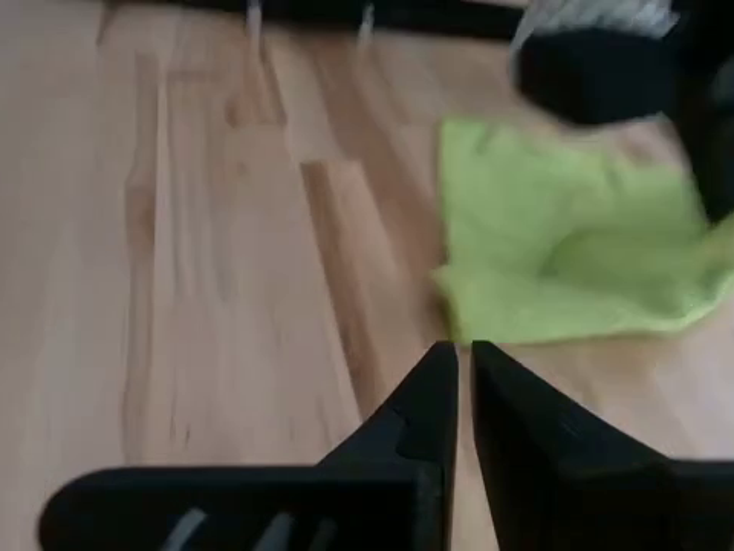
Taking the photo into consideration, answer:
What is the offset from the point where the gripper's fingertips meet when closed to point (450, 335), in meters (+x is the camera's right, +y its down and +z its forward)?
(0.025, 0.015, 0.168)

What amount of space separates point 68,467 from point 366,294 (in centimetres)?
15.4

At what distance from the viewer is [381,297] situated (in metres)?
0.285

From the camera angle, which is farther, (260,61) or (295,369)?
(260,61)

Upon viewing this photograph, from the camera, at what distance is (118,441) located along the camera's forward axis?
211 millimetres

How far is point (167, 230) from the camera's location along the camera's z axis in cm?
29.1

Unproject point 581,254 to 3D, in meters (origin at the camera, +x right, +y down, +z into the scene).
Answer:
(0.151, -0.014, 0.334)

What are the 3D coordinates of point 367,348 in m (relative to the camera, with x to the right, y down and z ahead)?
(0.001, 0.038, 0.260)

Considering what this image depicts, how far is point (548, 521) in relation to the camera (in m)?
0.059

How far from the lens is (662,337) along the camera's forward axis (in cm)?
30.2

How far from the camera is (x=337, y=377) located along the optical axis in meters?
0.246

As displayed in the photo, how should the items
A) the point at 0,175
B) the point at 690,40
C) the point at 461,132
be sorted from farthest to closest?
the point at 461,132 → the point at 0,175 → the point at 690,40

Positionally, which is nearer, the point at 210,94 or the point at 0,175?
the point at 0,175

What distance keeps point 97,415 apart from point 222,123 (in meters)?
0.226

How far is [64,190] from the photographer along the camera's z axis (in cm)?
29.9

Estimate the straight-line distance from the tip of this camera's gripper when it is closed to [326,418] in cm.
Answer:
13.8

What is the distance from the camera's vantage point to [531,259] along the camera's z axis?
327mm

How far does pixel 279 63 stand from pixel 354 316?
0.276 metres

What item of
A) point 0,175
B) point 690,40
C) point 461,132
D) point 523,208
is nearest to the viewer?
point 690,40

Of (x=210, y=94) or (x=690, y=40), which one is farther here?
(x=210, y=94)

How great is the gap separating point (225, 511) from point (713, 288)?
0.385 m

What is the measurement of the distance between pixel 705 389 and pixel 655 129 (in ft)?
1.093

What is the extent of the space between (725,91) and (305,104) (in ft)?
0.963

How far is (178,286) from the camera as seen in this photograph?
0.267m

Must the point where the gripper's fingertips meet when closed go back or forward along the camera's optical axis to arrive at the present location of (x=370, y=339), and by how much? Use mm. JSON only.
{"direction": "forward", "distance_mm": 157}

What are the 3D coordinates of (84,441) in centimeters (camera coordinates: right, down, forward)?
(-11.2, 6.6, 20.9)

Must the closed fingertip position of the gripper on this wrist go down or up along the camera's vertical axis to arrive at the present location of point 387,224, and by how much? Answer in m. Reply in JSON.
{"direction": "up", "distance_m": 0.053}
